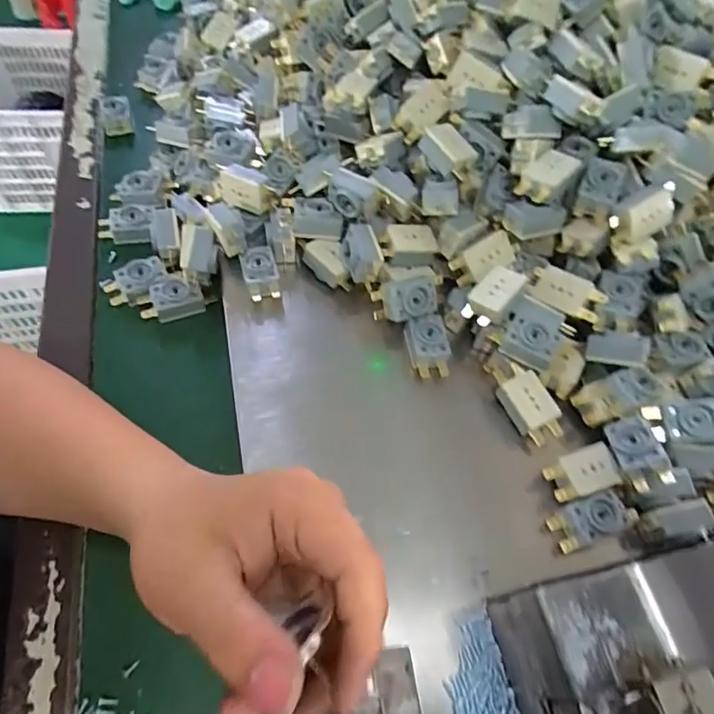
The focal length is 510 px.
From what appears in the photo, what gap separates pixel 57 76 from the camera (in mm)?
1515

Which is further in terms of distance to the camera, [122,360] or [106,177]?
[106,177]

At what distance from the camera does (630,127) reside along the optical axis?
0.382 m

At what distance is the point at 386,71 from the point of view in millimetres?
446

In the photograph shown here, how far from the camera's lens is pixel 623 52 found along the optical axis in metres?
0.397

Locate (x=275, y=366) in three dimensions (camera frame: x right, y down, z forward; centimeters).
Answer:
(-5.9, 0.7, 37.3)

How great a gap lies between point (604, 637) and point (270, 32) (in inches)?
22.83

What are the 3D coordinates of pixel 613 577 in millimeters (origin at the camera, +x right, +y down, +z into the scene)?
(121, 104, 242)

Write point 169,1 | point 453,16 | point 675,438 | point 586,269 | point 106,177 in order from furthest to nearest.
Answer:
point 169,1
point 106,177
point 453,16
point 586,269
point 675,438

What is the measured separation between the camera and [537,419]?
0.353 meters

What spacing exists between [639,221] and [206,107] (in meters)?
0.386

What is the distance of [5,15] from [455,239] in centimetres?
264.6

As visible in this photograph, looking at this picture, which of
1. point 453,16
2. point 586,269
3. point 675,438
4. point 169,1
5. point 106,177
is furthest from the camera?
point 169,1

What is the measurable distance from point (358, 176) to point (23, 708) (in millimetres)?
393

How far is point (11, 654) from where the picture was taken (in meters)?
0.284

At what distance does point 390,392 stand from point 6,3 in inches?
103.74

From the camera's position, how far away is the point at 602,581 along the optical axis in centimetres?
24.1

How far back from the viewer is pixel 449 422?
381 millimetres

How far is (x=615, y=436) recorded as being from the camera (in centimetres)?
33.6

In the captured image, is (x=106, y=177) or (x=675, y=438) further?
(x=106, y=177)

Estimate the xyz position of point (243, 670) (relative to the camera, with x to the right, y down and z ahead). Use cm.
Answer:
(-3.4, 9.5, 15.5)

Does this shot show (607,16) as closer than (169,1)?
Yes

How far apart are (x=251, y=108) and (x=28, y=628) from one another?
1.457 ft
